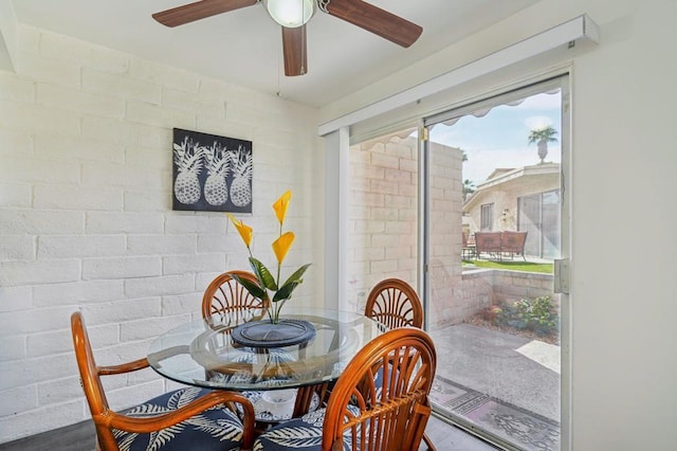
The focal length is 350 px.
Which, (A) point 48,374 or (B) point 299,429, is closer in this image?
(B) point 299,429

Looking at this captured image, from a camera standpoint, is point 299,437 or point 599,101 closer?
point 299,437

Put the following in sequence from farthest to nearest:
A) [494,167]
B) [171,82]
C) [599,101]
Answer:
[171,82] → [494,167] → [599,101]

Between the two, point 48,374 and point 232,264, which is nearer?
point 48,374

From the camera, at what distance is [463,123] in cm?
225

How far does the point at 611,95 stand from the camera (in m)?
1.55

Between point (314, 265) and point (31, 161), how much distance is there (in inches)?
85.6

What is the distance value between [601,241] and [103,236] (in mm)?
2817

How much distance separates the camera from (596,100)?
160cm

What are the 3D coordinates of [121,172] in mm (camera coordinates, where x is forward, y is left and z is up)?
(2342, 1467, 360)

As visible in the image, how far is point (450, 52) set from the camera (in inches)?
87.0

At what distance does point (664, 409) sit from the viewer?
4.55 ft

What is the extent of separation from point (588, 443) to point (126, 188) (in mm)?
2972

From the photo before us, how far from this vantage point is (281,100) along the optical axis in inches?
123

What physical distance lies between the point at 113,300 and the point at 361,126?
7.39 feet

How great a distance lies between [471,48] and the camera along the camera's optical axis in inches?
82.4

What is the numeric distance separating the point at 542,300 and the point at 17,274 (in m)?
2.96

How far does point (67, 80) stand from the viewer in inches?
85.0

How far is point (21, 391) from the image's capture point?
79.4 inches

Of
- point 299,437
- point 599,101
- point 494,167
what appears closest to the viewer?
point 299,437

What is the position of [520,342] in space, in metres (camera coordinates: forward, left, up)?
(1.95, -1.02, -0.66)

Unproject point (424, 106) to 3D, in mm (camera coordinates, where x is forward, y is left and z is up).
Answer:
(2400, -596, 823)

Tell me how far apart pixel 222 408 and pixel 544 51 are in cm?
218
